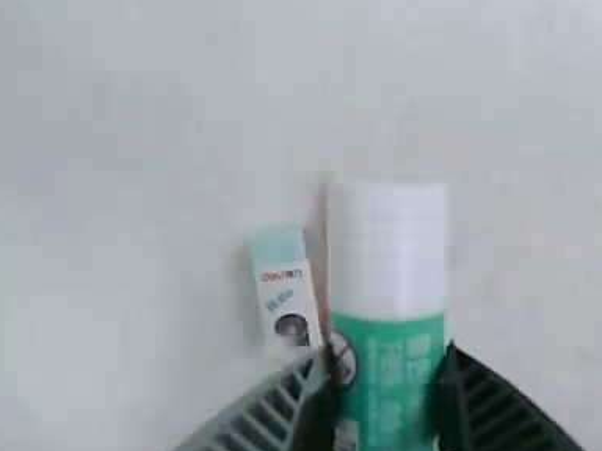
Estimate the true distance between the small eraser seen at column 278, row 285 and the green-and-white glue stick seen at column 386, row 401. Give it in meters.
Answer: It comes to 0.091 meters.
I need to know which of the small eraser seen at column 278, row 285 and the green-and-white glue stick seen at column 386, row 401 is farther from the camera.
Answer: I think the small eraser.
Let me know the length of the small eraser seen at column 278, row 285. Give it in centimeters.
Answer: Looks like 3.7 centimeters.
